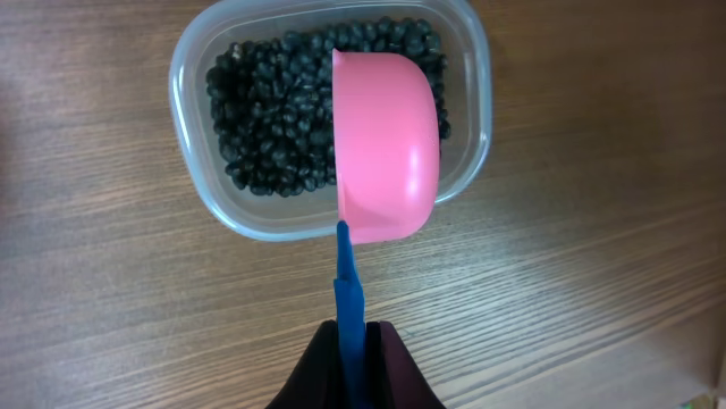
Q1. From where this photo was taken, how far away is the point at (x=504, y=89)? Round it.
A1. Roughly 29 centimetres.

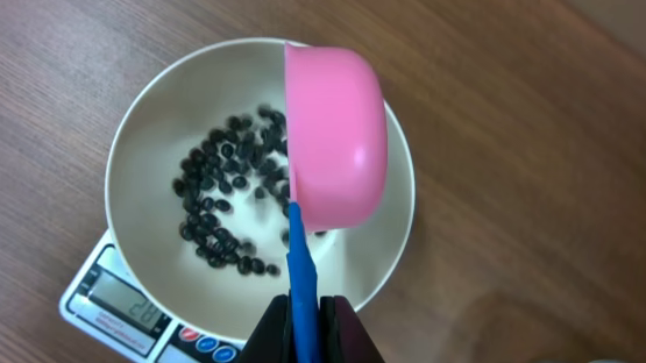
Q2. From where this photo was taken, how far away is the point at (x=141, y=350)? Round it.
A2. Roughly 26 centimetres.

